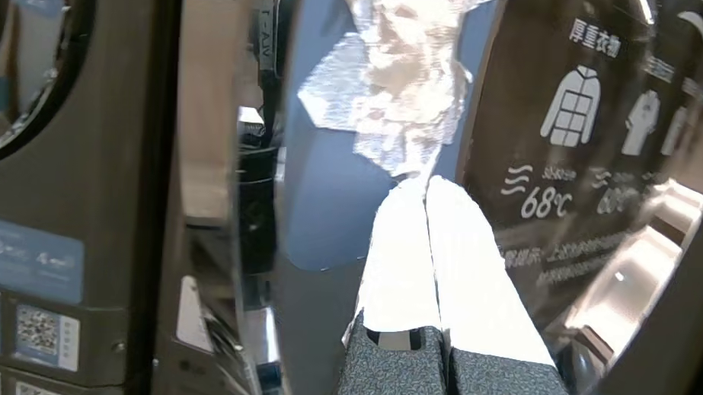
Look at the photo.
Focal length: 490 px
Q: Is pixel (1,76) less than 1200 mm out from the lens?
[A] No
[B] Yes
A: B
Q: How far apart, point to point, are pixel (24,282) and pixel (1,76)?
[A] 274 mm
[B] 1009 mm
[C] 525 mm
A: A
Q: Determine the distance from pixel (78,375) to pixel (172,323).
[A] 358 mm
[B] 198 mm
A: B
